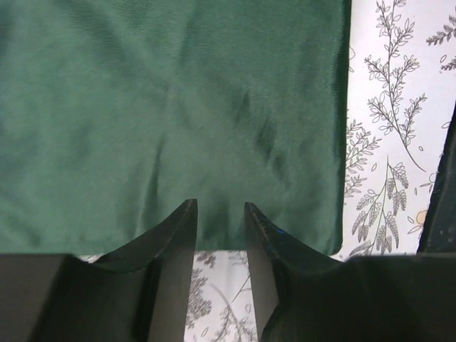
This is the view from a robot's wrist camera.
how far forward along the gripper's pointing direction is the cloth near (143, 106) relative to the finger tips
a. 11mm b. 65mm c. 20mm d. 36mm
b

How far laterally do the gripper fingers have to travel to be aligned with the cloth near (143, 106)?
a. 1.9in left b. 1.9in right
a

